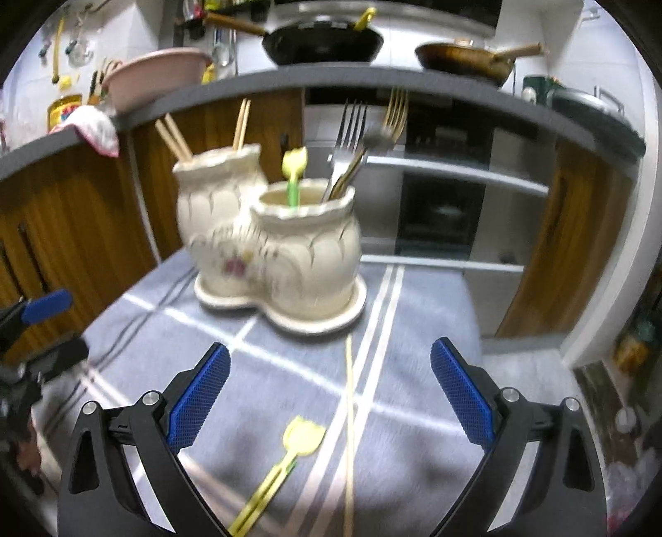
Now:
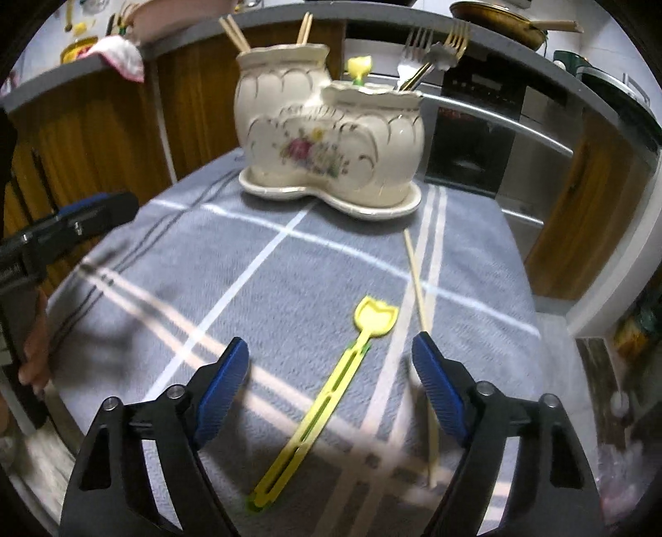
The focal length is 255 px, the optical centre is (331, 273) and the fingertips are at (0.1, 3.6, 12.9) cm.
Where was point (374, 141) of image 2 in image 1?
[297, 268]
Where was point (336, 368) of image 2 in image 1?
[264, 481]
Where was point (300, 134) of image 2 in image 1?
[234, 254]
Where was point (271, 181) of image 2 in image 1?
[221, 289]
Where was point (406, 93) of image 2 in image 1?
[328, 208]
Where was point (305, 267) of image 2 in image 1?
[248, 384]
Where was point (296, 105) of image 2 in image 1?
[227, 225]
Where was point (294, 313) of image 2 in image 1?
[236, 429]
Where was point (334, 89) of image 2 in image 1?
[255, 212]
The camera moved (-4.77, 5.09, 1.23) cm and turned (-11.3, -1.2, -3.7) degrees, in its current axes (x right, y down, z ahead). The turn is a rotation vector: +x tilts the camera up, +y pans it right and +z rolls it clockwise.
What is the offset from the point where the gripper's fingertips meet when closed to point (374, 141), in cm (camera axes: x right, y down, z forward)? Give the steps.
Match in image 1: (297, 268)
Lens distortion: too large to triangulate
Estimated depth: about 15.7 cm
Right of the camera: about 2.9 cm
Down from the camera: about -9.0 cm
Offset = (right, down, depth) - fingertips = (2.9, -9.0, 15.7) - (0.1, 3.6, 12.9) = (2.8, -12.6, 2.8) cm
Between the fingers? no
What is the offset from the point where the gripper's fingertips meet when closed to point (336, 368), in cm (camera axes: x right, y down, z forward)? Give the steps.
Match in image 1: (264, 481)
Lens distortion: too large to triangulate
Estimated depth: about 12.4 cm
Right of the camera: about 0.3 cm
Down from the camera: about 4.9 cm
Offset = (right, down, depth) - fingertips = (0.3, 4.9, 12.4) - (0.1, 3.6, 12.9) = (0.2, 1.3, -0.5) cm
Between the fingers? maybe
